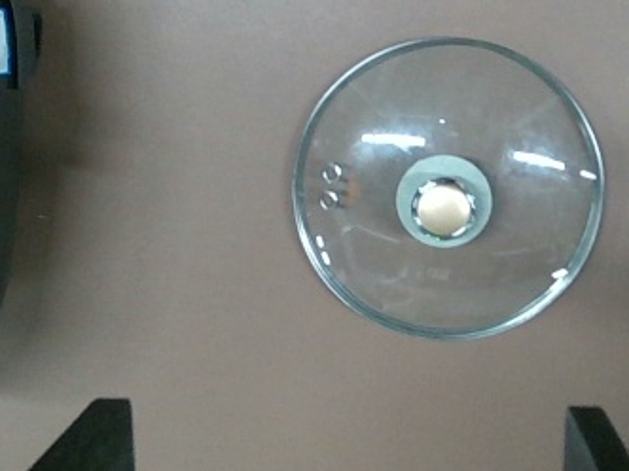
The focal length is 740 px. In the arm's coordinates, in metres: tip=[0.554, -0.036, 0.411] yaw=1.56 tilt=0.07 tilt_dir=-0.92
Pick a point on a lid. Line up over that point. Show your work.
Lid: pixel (451, 178)
Where the gripper would land: (412, 185)
Gap right in the picture ≈ 0.029 m
Gap up in the picture ≈ 0.005 m
Picture right, in the arm's axes = (cos(yaw), sin(yaw)) = (cos(1.56), sin(1.56)) = (0.011, 1.000)
Picture up, in the arm's axes = (-sin(yaw), cos(yaw)) = (-1.000, 0.011)
Move = gap right × picture right + gap up × picture up = 0.029 × (0.011, 1.000) + 0.005 × (-1.000, 0.011) = (-0.005, 0.029) m
New position = tip + move = (0.554, -0.036) + (-0.005, 0.029) = (0.549, -0.007) m
Length of the move = √((-0.005)² + 0.029²) = 0.029 m
Lined up before moving (within 0.02 m)? 0.029 ≥ 0.02, so no
